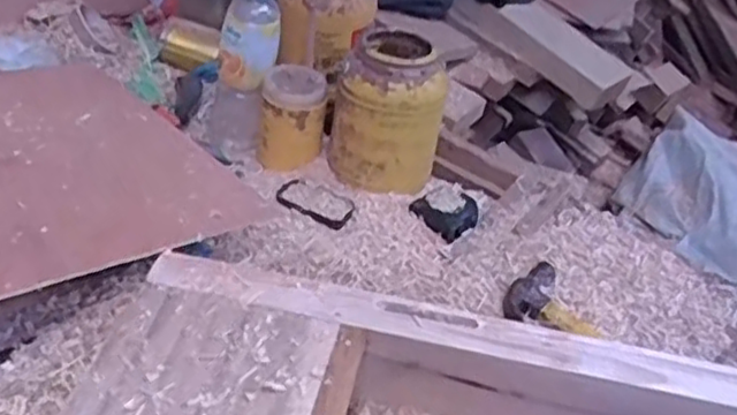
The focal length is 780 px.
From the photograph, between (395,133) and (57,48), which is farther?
(57,48)

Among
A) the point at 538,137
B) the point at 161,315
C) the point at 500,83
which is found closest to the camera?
the point at 161,315

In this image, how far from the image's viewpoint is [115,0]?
1271 millimetres

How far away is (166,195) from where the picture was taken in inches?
34.36

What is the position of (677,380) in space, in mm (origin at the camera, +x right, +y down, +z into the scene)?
(288, 162, 722)

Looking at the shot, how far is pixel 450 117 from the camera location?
4.216ft

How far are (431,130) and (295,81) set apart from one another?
0.19 m

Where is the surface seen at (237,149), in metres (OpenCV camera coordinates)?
(-0.189, -0.084, 1.120)

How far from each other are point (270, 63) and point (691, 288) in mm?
627

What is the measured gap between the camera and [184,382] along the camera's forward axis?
65.9 cm

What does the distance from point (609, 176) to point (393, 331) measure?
1.20 metres

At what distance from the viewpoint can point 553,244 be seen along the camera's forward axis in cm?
101.3

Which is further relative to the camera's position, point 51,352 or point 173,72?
point 173,72

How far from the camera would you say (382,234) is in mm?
1018

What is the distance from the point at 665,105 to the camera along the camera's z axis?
6.212 ft

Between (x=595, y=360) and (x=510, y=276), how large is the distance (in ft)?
0.79

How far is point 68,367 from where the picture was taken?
759mm

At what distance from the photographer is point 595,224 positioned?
106.5cm

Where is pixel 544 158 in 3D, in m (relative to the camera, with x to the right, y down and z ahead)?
(0.398, -0.111, 1.757)

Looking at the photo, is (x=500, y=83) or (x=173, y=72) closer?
(x=173, y=72)

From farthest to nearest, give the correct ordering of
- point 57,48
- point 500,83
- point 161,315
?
point 500,83, point 57,48, point 161,315

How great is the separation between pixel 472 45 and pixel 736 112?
3.437 feet

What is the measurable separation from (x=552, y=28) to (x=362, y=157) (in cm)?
55.2
